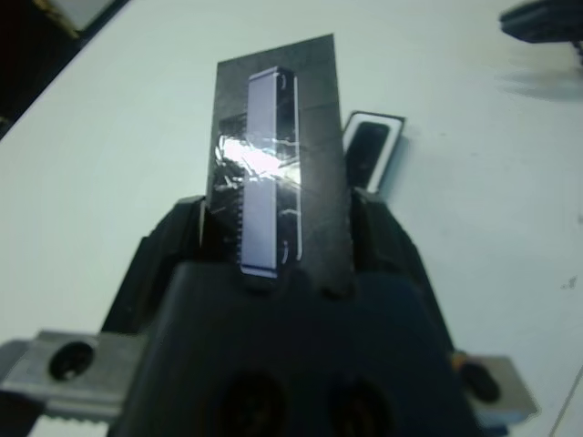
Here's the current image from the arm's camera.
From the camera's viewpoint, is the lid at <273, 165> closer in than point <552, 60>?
yep

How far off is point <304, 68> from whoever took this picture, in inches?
approx. 4.5 in

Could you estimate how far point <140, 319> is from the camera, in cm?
approx. 6.1 cm

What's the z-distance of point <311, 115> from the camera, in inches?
approx. 4.2 in

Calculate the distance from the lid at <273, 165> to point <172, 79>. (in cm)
approx. 36.0 cm

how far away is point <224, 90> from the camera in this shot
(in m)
approx. 0.123 m

